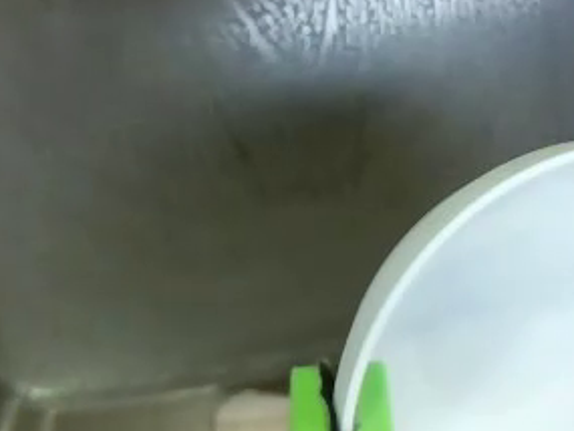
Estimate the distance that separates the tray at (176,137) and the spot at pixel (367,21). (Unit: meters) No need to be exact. approx. 0.08 meters
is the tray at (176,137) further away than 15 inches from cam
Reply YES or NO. NO
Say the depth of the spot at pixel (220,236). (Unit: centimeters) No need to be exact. approx. 26 centimeters
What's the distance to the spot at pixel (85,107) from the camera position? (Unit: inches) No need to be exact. approx. 9 inches
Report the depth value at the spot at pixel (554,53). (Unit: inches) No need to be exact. approx. 10 inches
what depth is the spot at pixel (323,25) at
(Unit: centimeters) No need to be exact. approx. 24 centimeters
